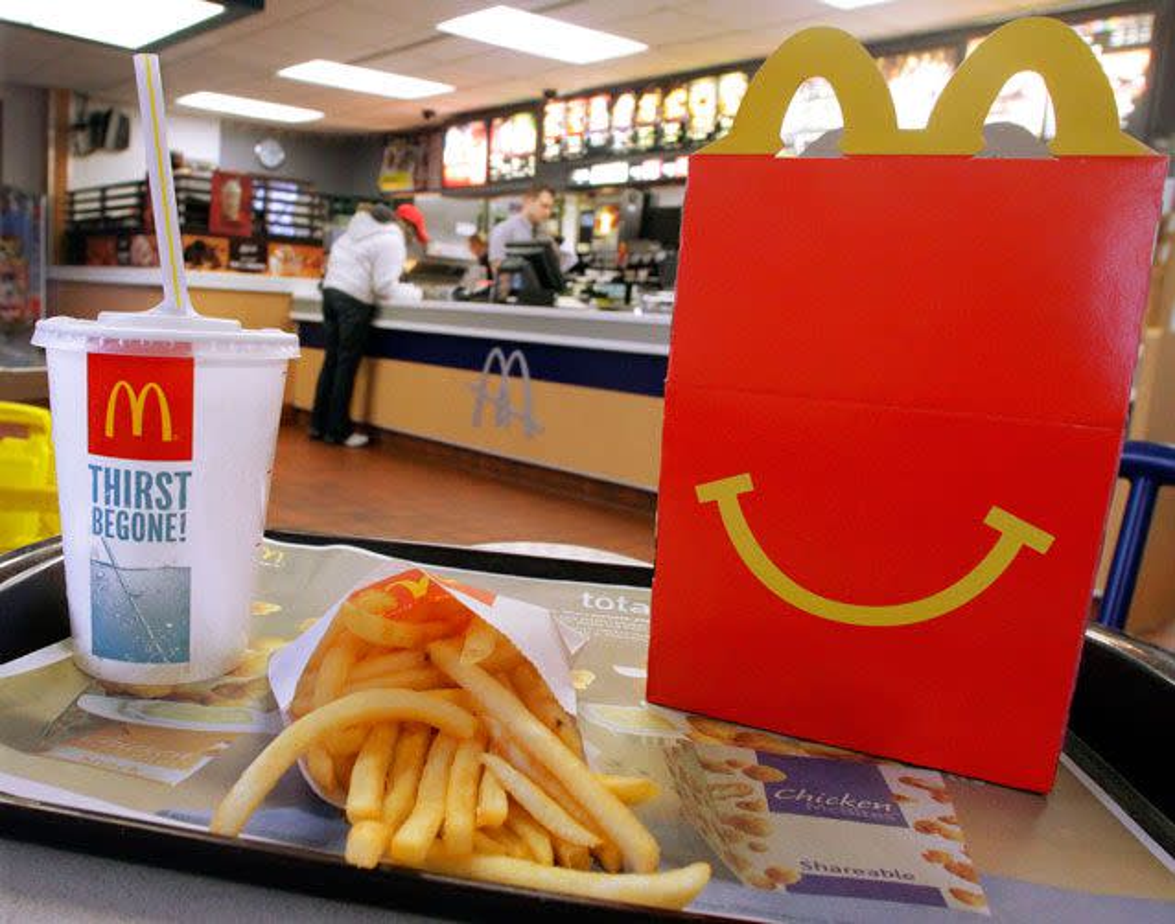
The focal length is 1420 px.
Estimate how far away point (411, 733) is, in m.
0.438
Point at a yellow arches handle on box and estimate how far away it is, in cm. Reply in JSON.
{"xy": [949, 109], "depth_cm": 46.8}
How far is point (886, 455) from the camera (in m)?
0.483
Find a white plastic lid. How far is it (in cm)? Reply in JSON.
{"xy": [164, 335], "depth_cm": 49.1}
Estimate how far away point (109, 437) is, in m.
0.492
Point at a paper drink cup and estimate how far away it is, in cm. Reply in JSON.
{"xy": [162, 486], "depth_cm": 49.5}
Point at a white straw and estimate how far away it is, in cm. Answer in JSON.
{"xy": [162, 186], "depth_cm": 50.6}
